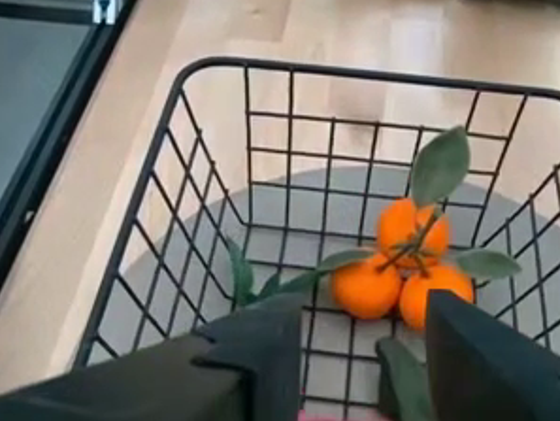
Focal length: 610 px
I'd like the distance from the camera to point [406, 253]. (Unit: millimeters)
366 mm
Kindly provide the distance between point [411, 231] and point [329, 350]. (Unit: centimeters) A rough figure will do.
9 cm
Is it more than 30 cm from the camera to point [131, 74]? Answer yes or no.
yes
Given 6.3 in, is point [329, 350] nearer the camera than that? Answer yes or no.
no
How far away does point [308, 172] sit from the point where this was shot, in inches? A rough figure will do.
18 in
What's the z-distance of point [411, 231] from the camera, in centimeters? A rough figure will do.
37 cm
